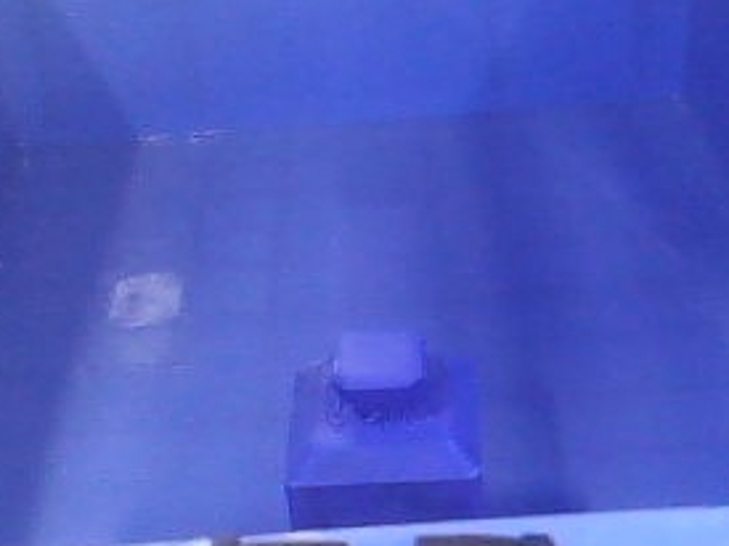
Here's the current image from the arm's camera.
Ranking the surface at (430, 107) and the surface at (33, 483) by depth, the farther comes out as the surface at (430, 107).
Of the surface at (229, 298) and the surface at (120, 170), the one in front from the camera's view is the surface at (229, 298).
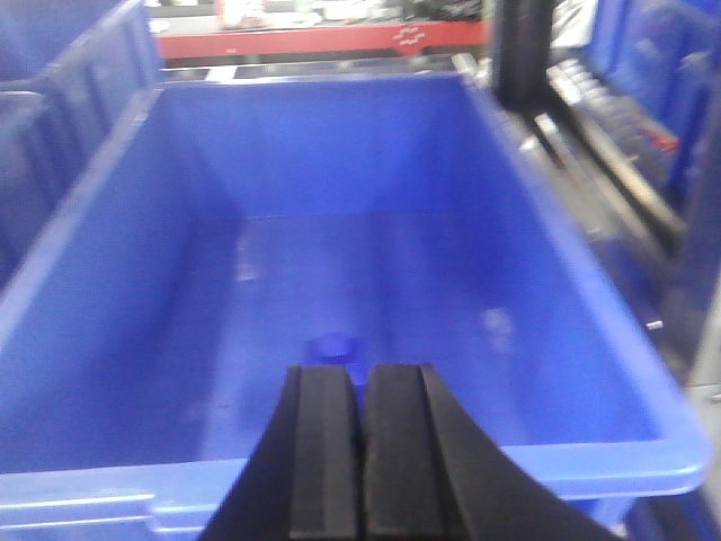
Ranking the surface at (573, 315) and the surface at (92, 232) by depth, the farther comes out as the surface at (92, 232).
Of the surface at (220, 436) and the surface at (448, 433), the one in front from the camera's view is the surface at (448, 433).
